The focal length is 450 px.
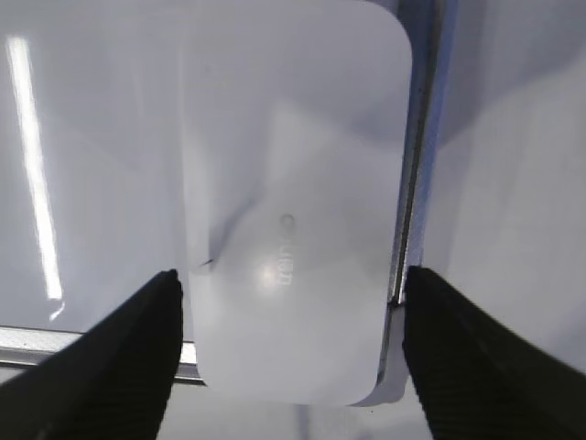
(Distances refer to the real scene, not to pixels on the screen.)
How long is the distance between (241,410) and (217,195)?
0.413 ft

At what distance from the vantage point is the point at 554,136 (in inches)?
6.25

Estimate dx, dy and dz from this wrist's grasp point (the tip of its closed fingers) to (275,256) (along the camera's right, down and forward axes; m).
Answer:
(-0.005, -0.009, 0.016)

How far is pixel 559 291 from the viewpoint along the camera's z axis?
17.9 centimetres

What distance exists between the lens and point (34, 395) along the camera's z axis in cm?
6.8

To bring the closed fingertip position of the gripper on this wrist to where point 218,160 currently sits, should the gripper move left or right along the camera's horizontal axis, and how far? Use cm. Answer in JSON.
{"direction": "left", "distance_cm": 2.1}

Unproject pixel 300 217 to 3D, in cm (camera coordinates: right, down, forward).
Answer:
(0.2, 0.4, 13.4)

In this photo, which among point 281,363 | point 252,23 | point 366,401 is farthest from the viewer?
point 366,401

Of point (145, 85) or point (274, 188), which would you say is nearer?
point (274, 188)

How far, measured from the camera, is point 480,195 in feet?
0.55

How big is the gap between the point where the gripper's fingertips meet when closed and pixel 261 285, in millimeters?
22

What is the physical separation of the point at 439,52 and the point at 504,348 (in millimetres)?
97

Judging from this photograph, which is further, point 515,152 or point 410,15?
point 515,152

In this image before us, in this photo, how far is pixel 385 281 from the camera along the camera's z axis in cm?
14.1

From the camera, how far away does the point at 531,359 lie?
0.251 ft

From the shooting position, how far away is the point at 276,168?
130 mm

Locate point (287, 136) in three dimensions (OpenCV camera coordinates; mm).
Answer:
(-2, -19, 128)

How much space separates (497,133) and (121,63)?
13.3 cm

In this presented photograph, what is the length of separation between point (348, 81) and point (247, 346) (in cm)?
9.0

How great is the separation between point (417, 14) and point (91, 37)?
0.354 ft

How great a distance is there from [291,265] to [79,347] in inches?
2.69

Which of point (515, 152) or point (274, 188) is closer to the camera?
point (274, 188)

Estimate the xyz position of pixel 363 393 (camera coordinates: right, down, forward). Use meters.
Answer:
(0.024, 0.066, 0.158)

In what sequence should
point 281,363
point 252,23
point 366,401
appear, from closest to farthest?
point 252,23 → point 281,363 → point 366,401

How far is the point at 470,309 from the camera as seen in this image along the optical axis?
94 mm

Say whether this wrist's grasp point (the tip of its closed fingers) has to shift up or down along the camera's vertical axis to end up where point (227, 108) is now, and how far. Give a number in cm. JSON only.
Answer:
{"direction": "up", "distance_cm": 5.2}

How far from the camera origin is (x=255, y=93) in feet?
0.41
